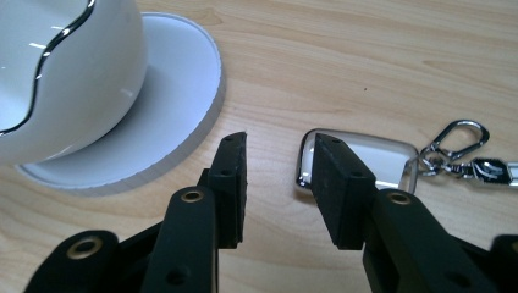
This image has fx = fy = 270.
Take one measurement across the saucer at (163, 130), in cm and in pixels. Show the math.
Physical size ≈ 15.1 cm
Edge pixels: (77, 193), (208, 34)
Size in pixels = sqrt((208 - 77)^2 + (193 - 34)^2) = 206 px
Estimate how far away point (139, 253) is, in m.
0.07
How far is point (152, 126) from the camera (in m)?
0.18
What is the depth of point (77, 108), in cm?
12.7
